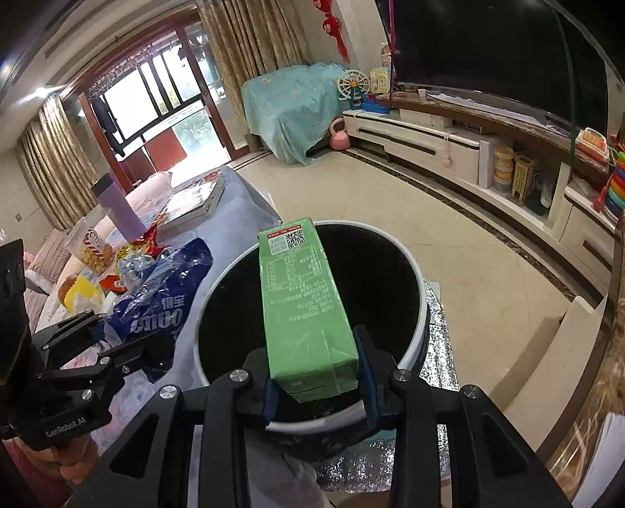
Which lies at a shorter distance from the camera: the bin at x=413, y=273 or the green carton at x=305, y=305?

green carton

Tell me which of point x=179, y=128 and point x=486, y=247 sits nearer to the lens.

point x=486, y=247

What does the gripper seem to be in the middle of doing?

Likely dropping a carton into a bin

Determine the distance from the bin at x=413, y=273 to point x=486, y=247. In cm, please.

85.2

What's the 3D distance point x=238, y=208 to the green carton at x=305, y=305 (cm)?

34.1

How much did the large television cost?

Can't tell from the photo

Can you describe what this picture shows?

In a living room with a TV cabinet and a cloth-covered surface full of snacks, a black gripper holds a green carton over a dark round bin with a pale rim.

